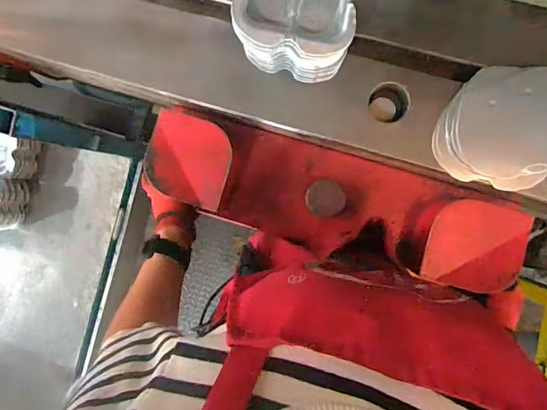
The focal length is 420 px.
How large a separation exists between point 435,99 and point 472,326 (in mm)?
361

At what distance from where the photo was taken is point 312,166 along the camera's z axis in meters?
0.650

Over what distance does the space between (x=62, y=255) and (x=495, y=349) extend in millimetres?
997

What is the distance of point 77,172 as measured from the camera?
3.304 ft

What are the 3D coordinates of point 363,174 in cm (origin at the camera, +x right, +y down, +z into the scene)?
(13.6, -4.6, 64.0)

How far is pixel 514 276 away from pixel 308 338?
39.3 cm

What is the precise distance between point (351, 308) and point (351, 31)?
0.284 m

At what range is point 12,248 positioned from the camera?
1.063 meters

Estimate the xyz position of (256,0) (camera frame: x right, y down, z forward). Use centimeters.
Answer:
(-1.8, -21.4, 44.3)

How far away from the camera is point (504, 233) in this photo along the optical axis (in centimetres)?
53.3

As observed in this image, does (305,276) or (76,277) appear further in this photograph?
(76,277)

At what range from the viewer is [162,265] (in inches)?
21.32

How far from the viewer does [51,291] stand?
103.0cm

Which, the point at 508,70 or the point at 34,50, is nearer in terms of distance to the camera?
the point at 508,70

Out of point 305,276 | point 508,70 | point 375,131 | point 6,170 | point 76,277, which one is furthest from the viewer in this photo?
point 76,277

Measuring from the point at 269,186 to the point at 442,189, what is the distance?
258 millimetres

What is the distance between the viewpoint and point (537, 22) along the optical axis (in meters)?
0.526

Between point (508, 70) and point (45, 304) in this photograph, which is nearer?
point (508, 70)

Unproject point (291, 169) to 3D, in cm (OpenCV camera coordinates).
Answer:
(2.7, -5.4, 65.3)

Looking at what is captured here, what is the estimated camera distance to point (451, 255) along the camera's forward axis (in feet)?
1.802

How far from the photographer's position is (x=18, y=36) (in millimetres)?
629

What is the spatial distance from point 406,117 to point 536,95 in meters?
0.151

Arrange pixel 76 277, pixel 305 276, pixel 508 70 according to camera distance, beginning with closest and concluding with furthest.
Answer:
pixel 305 276, pixel 508 70, pixel 76 277
